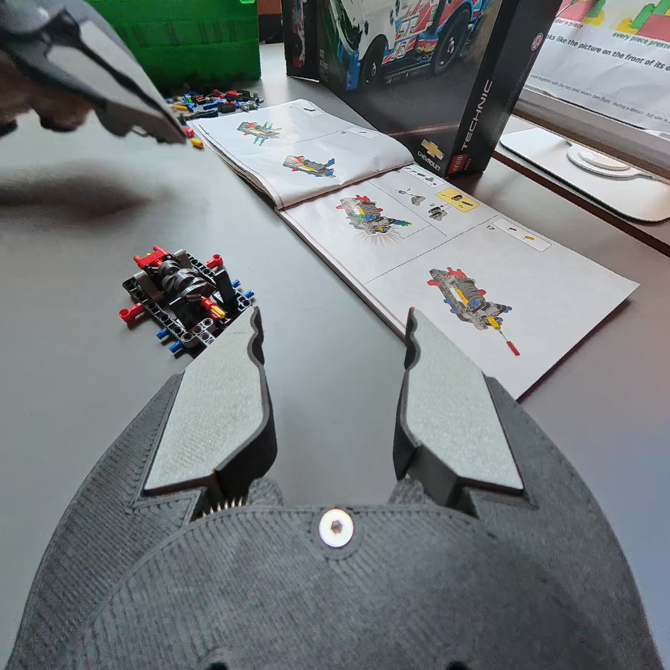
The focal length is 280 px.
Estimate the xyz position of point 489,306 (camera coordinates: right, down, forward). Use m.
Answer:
(0.123, -0.022, 0.224)

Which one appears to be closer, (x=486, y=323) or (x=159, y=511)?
(x=159, y=511)

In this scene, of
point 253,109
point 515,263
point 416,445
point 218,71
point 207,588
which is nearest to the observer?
point 207,588

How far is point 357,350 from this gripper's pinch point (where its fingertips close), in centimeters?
5.8

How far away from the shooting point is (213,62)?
1.560 ft

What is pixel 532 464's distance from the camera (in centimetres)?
6.5

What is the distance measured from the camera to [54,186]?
1.003 feet

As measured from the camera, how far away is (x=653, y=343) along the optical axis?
212mm

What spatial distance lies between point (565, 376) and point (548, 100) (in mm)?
284

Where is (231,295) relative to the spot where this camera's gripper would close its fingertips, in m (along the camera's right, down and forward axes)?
(-0.074, -0.014, 0.049)

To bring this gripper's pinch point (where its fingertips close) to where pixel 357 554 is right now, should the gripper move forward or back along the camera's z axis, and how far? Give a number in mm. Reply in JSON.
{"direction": "back", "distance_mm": 106}

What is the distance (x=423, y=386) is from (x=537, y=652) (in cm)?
5.6

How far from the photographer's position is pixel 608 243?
0.280 metres

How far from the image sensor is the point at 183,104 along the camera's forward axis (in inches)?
16.96

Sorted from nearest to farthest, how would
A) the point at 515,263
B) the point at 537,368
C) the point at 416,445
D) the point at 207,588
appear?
the point at 207,588 → the point at 416,445 → the point at 537,368 → the point at 515,263

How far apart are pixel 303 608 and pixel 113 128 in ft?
1.356

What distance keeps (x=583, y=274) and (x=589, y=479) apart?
17.5 centimetres

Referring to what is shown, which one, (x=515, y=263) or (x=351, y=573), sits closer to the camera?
(x=351, y=573)

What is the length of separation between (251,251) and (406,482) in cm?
24.3

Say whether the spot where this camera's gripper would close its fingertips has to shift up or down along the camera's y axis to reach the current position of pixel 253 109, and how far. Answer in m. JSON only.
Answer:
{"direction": "up", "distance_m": 0.340}

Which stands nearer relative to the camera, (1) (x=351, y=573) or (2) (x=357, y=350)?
(1) (x=351, y=573)

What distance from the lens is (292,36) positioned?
49.0cm

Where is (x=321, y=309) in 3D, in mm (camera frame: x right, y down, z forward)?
(-10, -20, 223)

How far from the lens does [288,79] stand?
525 millimetres

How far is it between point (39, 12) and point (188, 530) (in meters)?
0.398

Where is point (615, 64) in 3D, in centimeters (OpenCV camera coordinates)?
(25.9, -25.0, 25.9)

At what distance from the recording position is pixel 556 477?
0.203 ft
